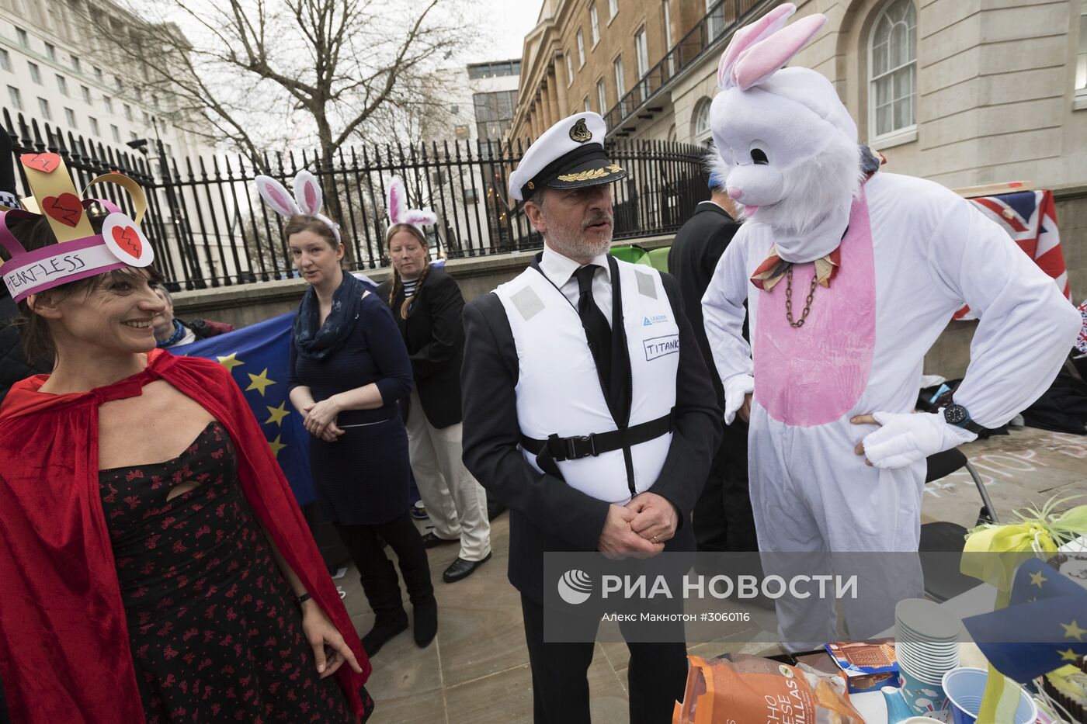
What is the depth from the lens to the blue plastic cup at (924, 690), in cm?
119.4
